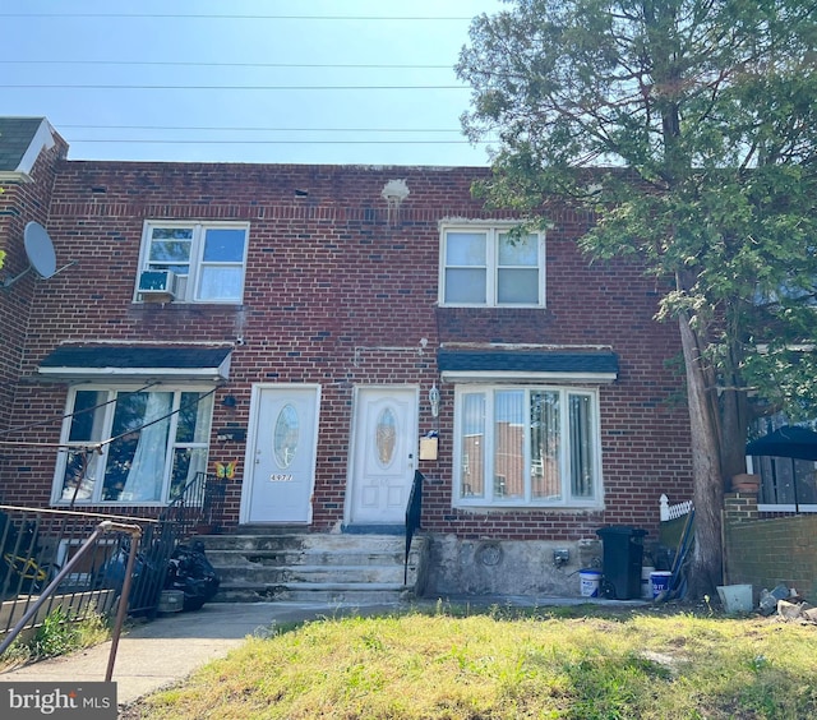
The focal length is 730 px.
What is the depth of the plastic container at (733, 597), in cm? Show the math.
Edges: (719, 597), (753, 597)
True size ~ 35.8 cm
Apparent size = 753 - 719 = 34 px
Depth = focal length * true size / apparent size = 730 * 35.8 / 34 = 768.6 cm
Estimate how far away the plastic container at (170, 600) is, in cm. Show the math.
Edges: (158, 602), (183, 602)
True size ~ 27.6 cm
Apparent size = 183 - 158 = 25 px
Depth = focal length * true size / apparent size = 730 * 27.6 / 25 = 805.9 cm
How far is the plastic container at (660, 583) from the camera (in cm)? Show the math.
Edges: (656, 571), (656, 599)
True size ~ 35.7 cm
Apparent size = 599 - 571 = 28 px
Depth = focal length * true size / apparent size = 730 * 35.7 / 28 = 930.8 cm
